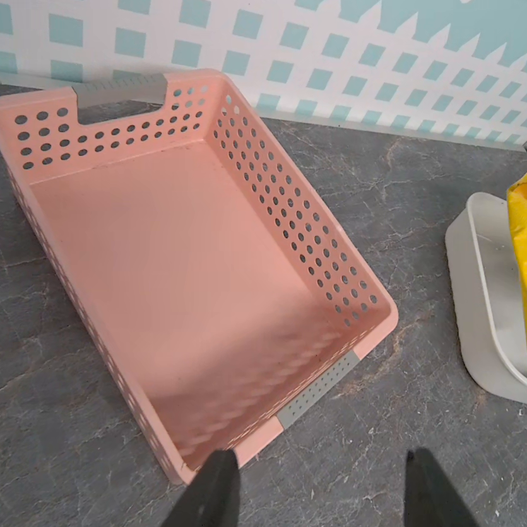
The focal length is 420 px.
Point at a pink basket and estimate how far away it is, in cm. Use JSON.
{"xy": [233, 305], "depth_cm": 39.4}
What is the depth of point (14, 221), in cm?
35.0
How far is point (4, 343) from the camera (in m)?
0.305
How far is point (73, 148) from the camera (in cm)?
37.2
